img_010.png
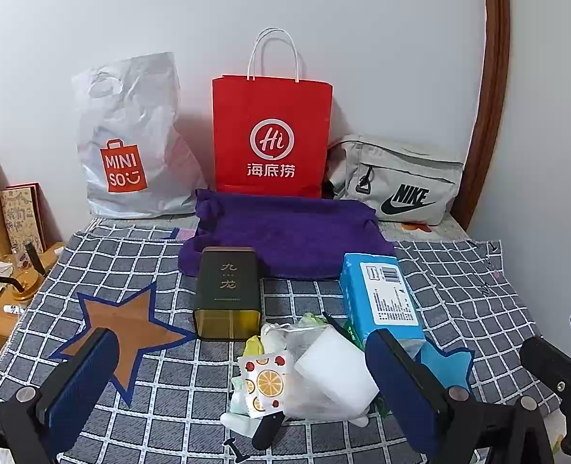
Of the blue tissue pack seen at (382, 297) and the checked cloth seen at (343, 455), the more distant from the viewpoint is the blue tissue pack.
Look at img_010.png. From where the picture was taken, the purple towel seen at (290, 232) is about 0.567m away.
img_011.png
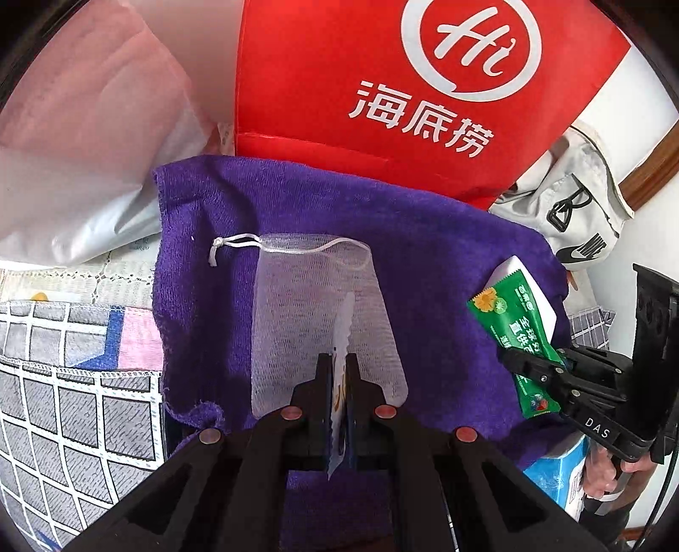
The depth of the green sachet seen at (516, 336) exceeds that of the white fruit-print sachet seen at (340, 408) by 0.081m.
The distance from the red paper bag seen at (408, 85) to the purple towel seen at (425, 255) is 0.125m.
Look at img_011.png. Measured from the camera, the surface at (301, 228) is 0.165m away.
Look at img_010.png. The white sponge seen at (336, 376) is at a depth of 0.242m.
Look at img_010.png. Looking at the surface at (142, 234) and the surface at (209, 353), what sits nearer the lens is the surface at (209, 353).
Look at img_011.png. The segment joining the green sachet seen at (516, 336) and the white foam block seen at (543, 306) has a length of 0.052m.
